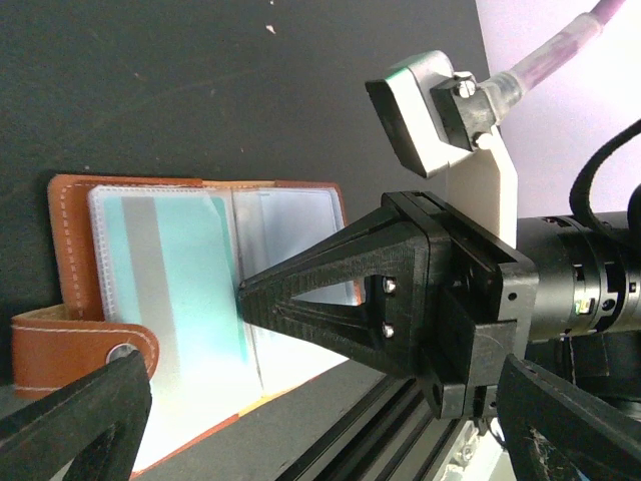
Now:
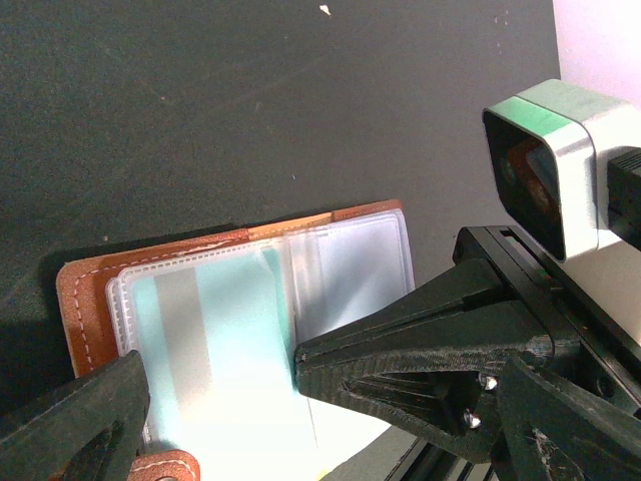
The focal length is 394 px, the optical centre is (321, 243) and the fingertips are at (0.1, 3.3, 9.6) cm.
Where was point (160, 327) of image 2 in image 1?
[128, 235]
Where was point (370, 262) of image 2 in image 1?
[306, 223]
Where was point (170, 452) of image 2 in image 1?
[133, 325]
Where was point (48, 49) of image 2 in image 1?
[50, 26]
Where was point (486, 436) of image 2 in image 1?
[402, 345]
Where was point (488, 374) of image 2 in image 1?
[385, 276]
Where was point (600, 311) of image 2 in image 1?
[470, 220]
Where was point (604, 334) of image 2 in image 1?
[474, 236]
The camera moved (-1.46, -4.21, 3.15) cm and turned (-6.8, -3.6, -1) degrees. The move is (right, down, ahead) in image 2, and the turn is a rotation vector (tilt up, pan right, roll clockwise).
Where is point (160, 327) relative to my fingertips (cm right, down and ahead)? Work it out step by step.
Match in image 1: (128, 235)
Lens distortion: small
Without the rotation = (128, 235) rotated by (6.8, 3.6, 1) degrees = (157, 186)
Shift in y = 186 - 327 = -141 px
Pixels from centre = 186 - 243 = -57 px
Depth = (focal length * move down - pixels from centre * move ahead) / shift = (394 * (-4.21) - (-57) * 3.15) / (-141) = (-1658.74 - (-179.55)) / (-141) = -1479.19 / (-141) = 10.5 cm
Right of the camera = (x - centre x) * depth / focal length = (160 - 321) * 10.5 / 394 = -4.3 cm
Down from the camera = (y - centre y) * depth / focal length = (327 - 243) * 10.5 / 394 = 2.2 cm
Offset = (right, down, depth) - fingertips = (-4.3, 2.2, 10.5) - (0.1, 3.3, 9.6) = (-4.4, -1.1, 0.9) cm
If I closed now, would that point be between the fingertips? maybe
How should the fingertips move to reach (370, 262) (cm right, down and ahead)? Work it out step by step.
Match in image 1: (306, 223)
Lens distortion: small
Without the rotation = (306, 223) rotated by (6.8, 3.6, 1) degrees = (332, 176)
Shift in y = 176 - 262 = -86 px
Pixels from centre = 176 - 243 = -67 px
Depth = (focal length * move down - pixels from centre * move ahead) / shift = (394 * (-4.21) - (-67) * 3.15) / (-86) = (-1658.74 - (-211.05)) / (-86) = -1447.69 / (-86) = 16.8 cm
Right of the camera = (x - centre x) * depth / focal length = (370 - 321) * 16.8 / 394 = 2.1 cm
Down from the camera = (y - centre y) * depth / focal length = (262 - 243) * 16.8 / 394 = 0.8 cm
Offset = (right, down, depth) - fingertips = (2.1, 0.8, 16.8) - (0.1, 3.3, 9.6) = (2.0, -2.5, 7.2) cm
If I closed now, would that point be between the fingertips? no
